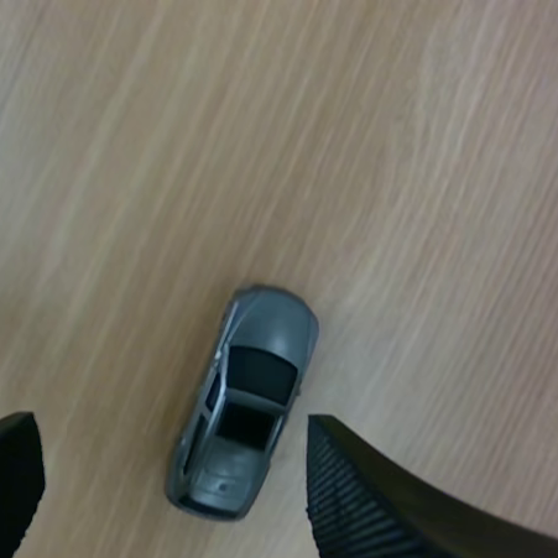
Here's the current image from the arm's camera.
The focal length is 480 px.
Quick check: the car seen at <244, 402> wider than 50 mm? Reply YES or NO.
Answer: NO
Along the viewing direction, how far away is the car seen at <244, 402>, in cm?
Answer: 13.2 cm
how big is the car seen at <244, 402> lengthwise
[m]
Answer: 0.068 m
